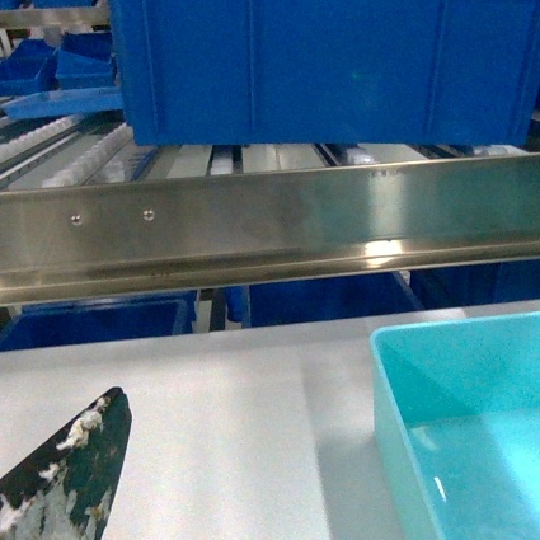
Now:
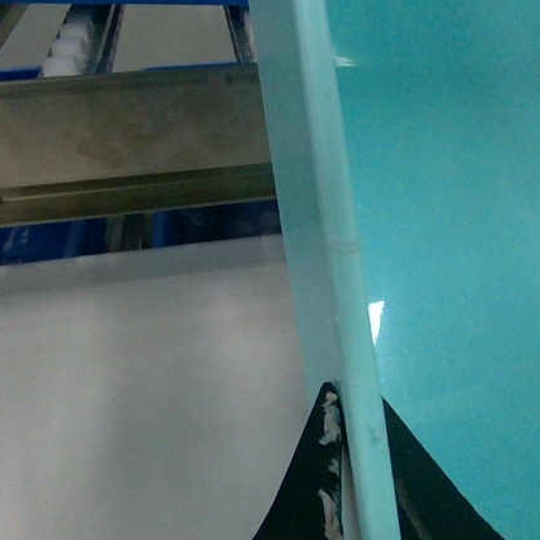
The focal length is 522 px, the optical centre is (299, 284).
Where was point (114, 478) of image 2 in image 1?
[254, 495]
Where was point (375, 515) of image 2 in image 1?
moved
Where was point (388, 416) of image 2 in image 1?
on the gripper
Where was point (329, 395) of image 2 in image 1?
on the gripper
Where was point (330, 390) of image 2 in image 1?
on the gripper
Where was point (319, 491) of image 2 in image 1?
on the gripper
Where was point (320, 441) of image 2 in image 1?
on the gripper
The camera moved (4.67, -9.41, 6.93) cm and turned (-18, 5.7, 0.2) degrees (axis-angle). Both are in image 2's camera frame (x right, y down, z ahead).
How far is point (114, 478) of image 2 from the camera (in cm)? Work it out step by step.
Match in image 1: (254, 495)
Lens distortion: small
Without the rotation = (254, 495) rotated by (18, -5.7, -0.2) degrees = (206, 322)
Parallax in y = 322 - 478 = -156 px
Pixels from centre = 322 - 284 = 38 px
Depth = (focal length · move down - pixels from centre · move ahead) / parallax = (522 · (-9.41) - 38 · 6.93) / (-156) = (-4912.02 - 263.34) / (-156) = -5175.36 / (-156) = 33.2 cm
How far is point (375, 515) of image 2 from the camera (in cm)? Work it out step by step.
Match in image 1: it moved, so can't triangulate
Depth by eye ≈ 7.3 cm
